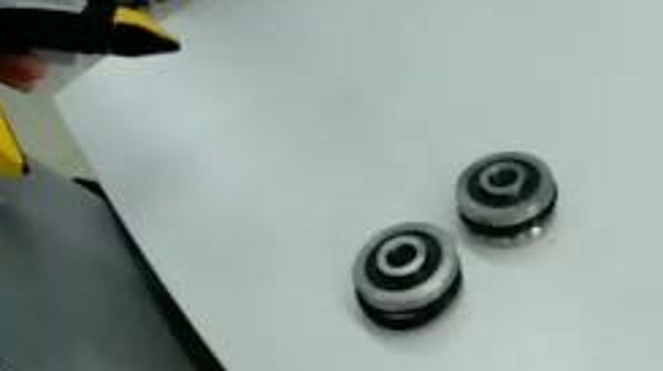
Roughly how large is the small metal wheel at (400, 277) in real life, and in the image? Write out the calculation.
Real span: about 4.0 cm
Endpoints: (355, 293), (455, 259)
Span in pixels = sqrt((455 - 355)^2 + (293 - 259)^2) = 106 px
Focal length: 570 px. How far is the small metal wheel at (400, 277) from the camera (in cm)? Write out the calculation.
Distance = focal length * real span / span in pixels = 570 * 4.0 / 106 = 21.5 cm
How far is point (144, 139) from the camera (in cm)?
45.2
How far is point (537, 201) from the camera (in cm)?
23.3
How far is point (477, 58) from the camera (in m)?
0.360
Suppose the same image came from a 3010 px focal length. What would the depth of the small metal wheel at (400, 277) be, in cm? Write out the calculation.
Distance = focal length * real span / span in pixels = 3010 * 4.0 / 106 = 113.6 cm
